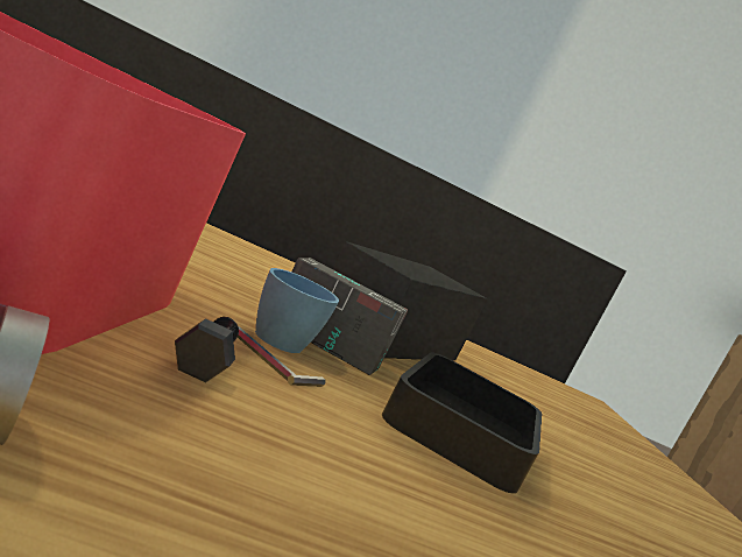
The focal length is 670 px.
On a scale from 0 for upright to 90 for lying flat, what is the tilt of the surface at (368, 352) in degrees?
Approx. 0°.
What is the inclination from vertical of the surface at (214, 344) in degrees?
Approx. 1°.
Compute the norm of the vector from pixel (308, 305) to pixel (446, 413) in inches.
Approx. 5.2 in.
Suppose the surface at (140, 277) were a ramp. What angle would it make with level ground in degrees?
Approx. 90°.
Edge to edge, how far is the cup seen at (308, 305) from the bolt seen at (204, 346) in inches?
Approx. 2.4 in.
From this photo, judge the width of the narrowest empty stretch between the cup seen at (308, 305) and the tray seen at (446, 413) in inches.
Approx. 3.0 in.
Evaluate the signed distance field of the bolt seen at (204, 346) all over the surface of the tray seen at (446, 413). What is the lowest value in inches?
Approx. 4.7 in.
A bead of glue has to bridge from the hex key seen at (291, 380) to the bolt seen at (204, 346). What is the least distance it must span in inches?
Approx. 1.3 in.
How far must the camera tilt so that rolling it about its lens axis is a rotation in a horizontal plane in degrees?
Approx. 82°.
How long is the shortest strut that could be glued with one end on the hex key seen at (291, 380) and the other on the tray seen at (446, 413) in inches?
Approx. 1.9 in.
